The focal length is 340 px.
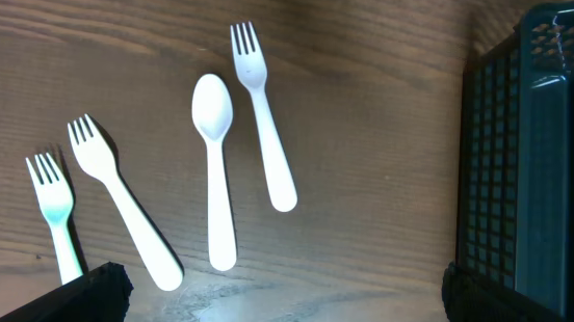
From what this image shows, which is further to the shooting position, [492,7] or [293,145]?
[492,7]

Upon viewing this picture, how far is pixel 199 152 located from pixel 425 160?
19.8cm

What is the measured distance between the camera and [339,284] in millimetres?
288

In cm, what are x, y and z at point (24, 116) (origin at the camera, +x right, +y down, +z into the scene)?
(-21.5, -3.6, 27.1)

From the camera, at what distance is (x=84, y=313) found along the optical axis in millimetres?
79

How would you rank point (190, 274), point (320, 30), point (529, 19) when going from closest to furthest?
point (529, 19), point (190, 274), point (320, 30)

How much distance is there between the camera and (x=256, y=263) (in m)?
0.28

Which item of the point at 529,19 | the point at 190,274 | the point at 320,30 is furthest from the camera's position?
the point at 320,30

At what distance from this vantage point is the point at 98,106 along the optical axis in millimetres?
277

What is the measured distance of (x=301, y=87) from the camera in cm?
29.4

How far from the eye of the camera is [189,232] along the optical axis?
0.913ft

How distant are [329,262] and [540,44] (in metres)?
0.24

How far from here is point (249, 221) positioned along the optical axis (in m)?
0.28

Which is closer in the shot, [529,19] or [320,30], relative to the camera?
[529,19]

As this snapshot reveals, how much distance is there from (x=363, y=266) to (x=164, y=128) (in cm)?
20.6

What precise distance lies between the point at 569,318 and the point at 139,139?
40.0 centimetres

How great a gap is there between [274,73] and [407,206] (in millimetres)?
164

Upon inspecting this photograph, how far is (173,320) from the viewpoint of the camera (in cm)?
27.3

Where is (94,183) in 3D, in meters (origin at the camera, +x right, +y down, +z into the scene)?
(-0.158, 0.018, 0.273)

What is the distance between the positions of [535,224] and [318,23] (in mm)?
264

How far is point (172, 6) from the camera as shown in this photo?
0.29m

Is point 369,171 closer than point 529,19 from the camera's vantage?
No

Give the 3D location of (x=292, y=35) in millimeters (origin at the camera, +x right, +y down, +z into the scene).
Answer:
(5, -109, 296)
